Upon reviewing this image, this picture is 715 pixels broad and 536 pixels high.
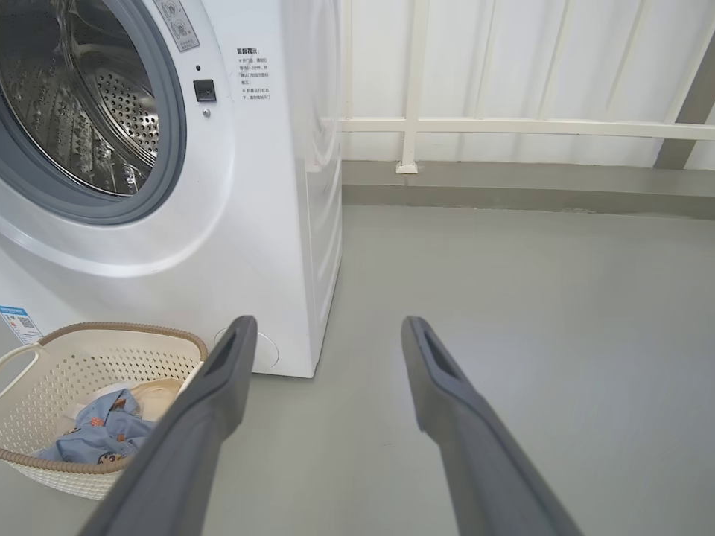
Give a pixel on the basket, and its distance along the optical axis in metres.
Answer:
(64,372), 0.526 metres

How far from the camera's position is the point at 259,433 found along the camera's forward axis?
1.762 ft

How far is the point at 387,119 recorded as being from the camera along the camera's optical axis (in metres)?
1.165

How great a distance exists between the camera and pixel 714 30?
3.264ft

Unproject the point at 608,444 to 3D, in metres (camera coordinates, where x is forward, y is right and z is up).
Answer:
(0.545, 0.348, -0.246)

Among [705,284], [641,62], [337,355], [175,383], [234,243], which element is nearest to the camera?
[234,243]

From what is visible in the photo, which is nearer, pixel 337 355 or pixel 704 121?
pixel 337 355

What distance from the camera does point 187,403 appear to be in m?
0.069

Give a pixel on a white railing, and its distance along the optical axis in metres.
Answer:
[511, 126], 1.153 metres

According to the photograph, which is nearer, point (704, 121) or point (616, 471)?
point (616, 471)

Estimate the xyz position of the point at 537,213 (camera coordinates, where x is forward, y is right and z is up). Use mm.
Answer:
(1161, 529, 163)

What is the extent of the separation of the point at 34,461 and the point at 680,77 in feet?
5.339

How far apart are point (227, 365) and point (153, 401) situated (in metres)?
0.530

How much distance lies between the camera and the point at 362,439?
1.762 feet

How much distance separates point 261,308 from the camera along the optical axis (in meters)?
0.513

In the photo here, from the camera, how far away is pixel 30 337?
0.609 metres

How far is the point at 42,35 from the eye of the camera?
1.627 feet

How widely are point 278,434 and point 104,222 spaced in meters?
0.392

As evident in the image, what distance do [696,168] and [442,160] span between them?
789 mm
